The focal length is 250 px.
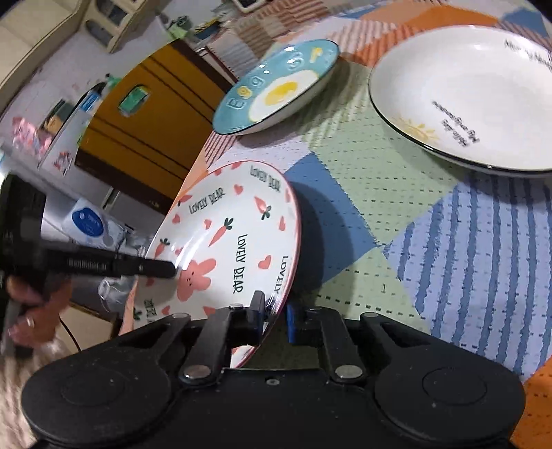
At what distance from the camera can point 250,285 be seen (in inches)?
6.87

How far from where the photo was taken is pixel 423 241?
0.134 m

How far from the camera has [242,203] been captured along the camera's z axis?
0.215 metres

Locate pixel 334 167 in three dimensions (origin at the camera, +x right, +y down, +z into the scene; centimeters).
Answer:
(5.1, -5.9, 20.1)

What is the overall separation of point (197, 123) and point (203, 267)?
0.488 meters

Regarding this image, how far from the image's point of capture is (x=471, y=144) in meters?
0.124

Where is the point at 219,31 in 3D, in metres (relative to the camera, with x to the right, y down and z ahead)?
(-0.347, -1.363, 1.252)

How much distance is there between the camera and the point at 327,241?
174 millimetres

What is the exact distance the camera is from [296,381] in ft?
0.183

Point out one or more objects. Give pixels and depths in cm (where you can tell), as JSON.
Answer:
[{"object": "white black-rimmed plate", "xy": [480, 97]}, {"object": "carrot-and-rabbit plate", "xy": [228, 242], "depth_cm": 21.0}]

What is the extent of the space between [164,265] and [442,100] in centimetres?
28.0

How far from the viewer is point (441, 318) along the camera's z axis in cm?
10.9

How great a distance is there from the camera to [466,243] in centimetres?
11.6

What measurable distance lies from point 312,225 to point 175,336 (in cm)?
13.6

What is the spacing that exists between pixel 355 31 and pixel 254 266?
1.317ft

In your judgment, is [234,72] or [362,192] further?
[234,72]

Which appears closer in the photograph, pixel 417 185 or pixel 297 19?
pixel 417 185
